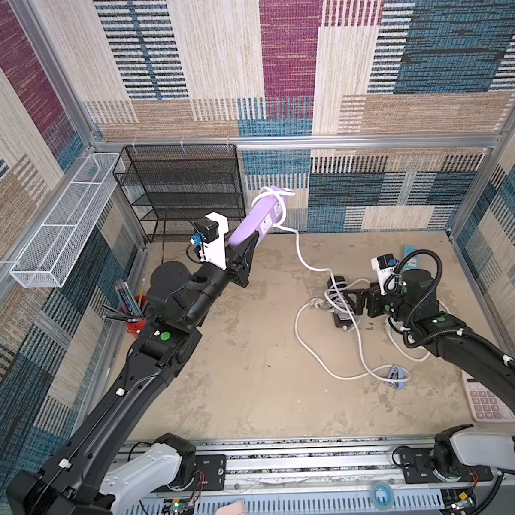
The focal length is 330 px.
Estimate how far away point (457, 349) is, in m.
0.574
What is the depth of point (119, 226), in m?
1.126
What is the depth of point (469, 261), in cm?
118.3
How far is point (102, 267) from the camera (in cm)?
101.3
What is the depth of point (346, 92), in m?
0.866
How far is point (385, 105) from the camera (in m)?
0.895
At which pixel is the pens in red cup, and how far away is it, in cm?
(130, 306), 91.4 cm
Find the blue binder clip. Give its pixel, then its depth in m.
(395, 376), 0.870 m
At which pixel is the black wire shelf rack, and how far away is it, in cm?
(163, 183), 108.4 cm
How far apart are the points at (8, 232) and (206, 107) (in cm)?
55.2
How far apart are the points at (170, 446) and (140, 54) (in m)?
0.889
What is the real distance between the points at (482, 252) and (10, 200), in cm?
130.6
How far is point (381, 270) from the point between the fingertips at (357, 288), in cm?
11.5
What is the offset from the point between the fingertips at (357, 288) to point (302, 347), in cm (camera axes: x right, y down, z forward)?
-14.2, 17.2, 6.5
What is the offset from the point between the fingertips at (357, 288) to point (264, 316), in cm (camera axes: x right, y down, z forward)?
-25.7, 9.7, 15.7
